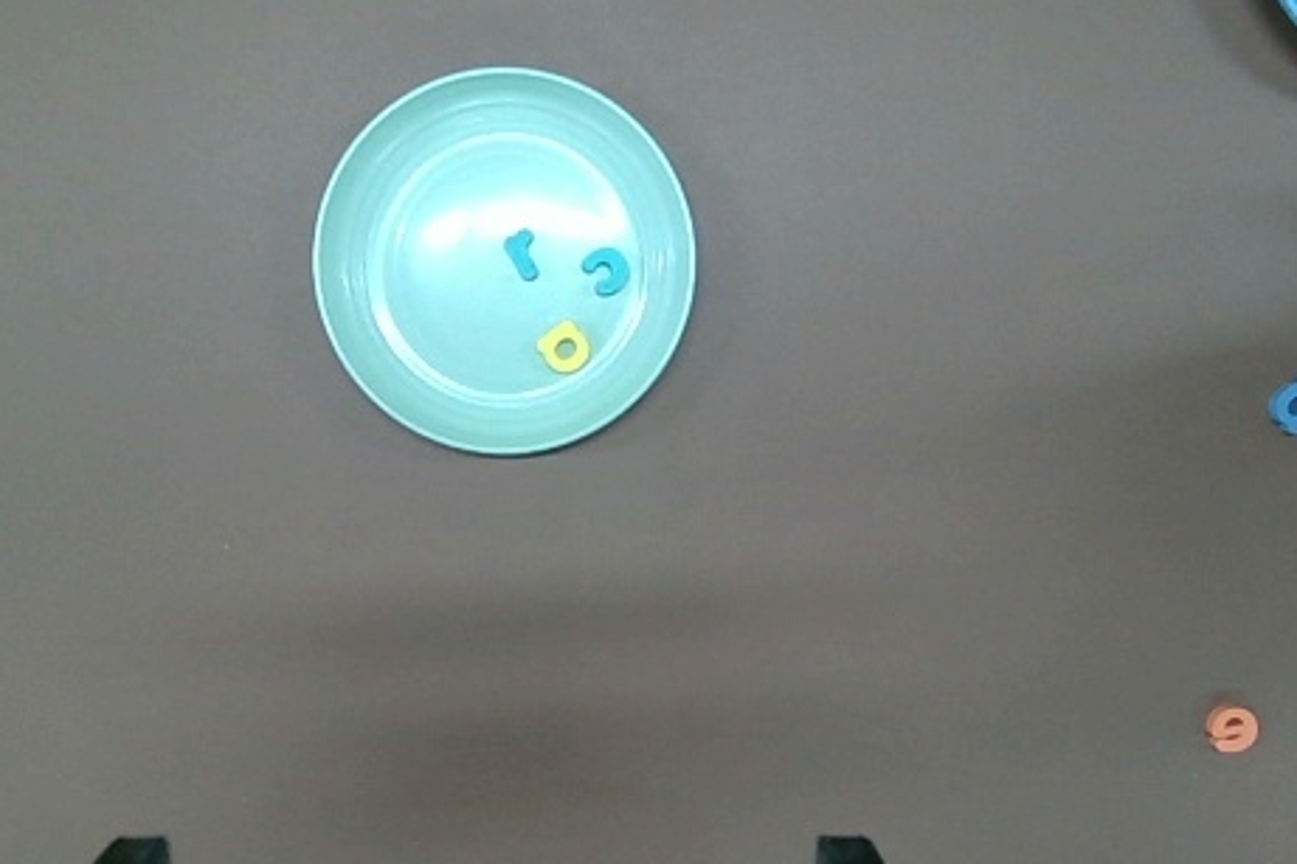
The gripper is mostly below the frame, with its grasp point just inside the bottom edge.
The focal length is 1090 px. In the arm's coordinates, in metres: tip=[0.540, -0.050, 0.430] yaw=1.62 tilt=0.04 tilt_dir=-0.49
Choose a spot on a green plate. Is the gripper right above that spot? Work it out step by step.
Green plate: pixel (505, 240)
Spot straight below the gripper: (563, 465)
Error right in the picture ≈ -0.028 m
Error up in the picture ≈ 0.122 m
Picture right, in the arm's axes = (cos(yaw), sin(yaw)) = (cos(1.62), sin(1.62)) = (-0.049, 0.999)
Picture up, in the arm's axes = (-sin(yaw), cos(yaw)) = (-0.999, -0.049)
Move = error right · picture right + error up · picture up = -0.028 · (-0.049, 0.999) + 0.122 · (-0.999, -0.049) = (-0.121, -0.034) m
Target = tip + move = (0.540, -0.050) + (-0.121, -0.034) = (0.419, -0.084) m
Length of the move = √((-0.121)² + (-0.034)²) = 0.126 m
Lined up (within 0.02 m)? 0.126 ≥ 0.02, so no
